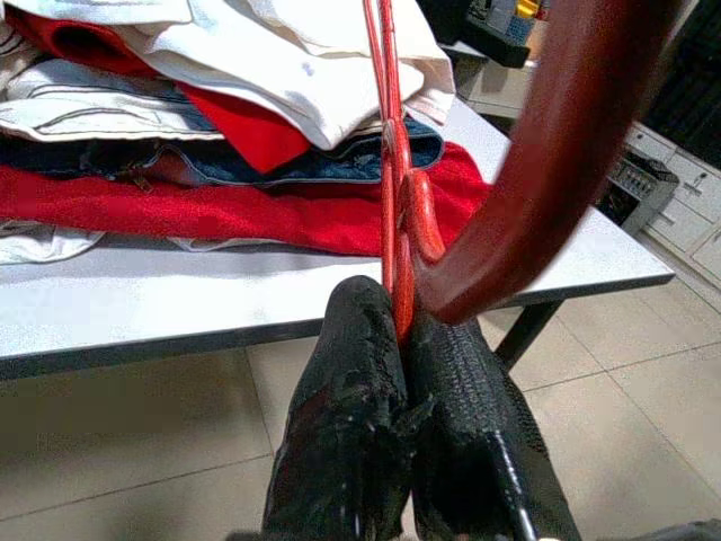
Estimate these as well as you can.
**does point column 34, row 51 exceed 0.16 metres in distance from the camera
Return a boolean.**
True

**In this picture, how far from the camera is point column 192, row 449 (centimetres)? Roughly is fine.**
88

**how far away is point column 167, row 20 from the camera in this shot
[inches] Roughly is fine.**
10

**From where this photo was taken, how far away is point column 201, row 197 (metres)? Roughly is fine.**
0.27

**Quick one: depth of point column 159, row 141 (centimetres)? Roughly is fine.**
26

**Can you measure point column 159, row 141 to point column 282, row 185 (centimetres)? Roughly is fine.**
8

